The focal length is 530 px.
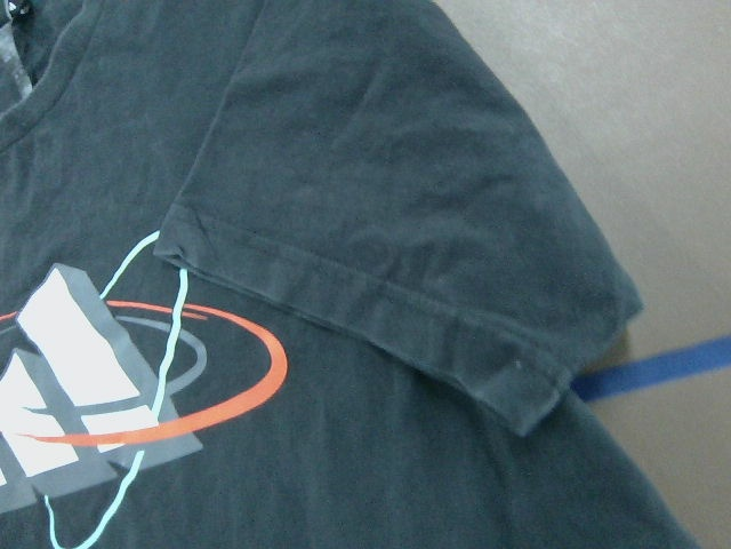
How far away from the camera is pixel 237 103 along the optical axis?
9.59 inches

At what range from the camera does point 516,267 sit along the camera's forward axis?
7.05 inches

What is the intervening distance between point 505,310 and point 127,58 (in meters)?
0.232

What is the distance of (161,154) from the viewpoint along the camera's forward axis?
0.856 ft

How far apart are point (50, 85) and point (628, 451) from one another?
1.061ft

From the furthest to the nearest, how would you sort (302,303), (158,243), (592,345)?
(158,243) → (302,303) → (592,345)

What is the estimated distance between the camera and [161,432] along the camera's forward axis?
24.6cm

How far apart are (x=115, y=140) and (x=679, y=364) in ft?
0.888

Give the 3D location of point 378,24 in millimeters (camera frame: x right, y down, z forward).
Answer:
(5, -103, 218)

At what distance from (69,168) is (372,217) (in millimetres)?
177

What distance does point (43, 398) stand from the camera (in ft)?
0.892

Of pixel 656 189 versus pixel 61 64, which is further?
pixel 61 64

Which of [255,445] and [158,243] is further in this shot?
[158,243]

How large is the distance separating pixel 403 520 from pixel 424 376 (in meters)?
0.054

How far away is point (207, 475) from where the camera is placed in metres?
0.235

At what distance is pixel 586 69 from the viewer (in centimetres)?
20.2

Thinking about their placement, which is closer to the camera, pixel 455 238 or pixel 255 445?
pixel 455 238

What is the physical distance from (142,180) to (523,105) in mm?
183

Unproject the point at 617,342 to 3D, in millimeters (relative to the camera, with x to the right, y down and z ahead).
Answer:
(88, 24, 185)

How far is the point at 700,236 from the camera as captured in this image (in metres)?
0.182

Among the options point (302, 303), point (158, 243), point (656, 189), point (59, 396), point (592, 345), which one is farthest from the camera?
point (59, 396)

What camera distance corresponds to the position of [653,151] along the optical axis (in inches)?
7.51

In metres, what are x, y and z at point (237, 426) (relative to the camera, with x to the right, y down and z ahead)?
(-0.057, 0.067, 0.232)
